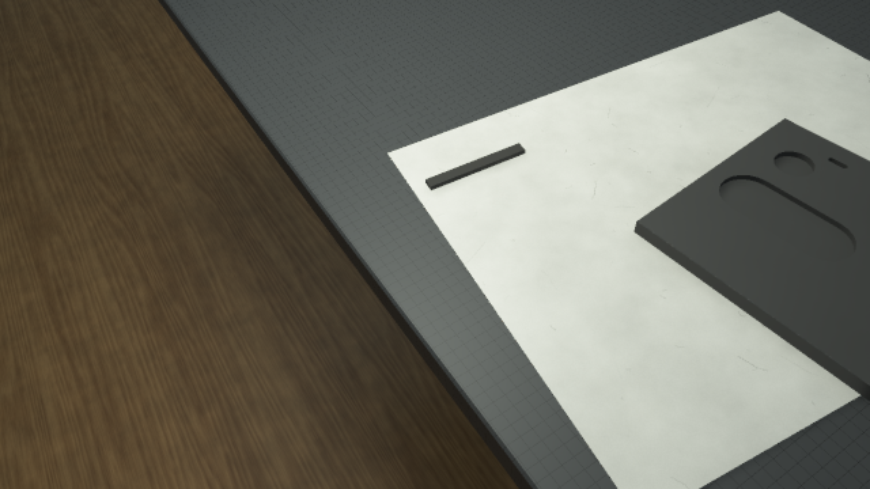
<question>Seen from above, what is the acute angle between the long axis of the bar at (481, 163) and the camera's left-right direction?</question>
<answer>26 deg</answer>
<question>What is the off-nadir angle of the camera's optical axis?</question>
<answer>42 deg</answer>
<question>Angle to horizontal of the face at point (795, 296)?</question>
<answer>0 deg</answer>
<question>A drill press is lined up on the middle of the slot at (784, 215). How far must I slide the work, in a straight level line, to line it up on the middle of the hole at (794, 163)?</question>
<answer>6 cm</answer>
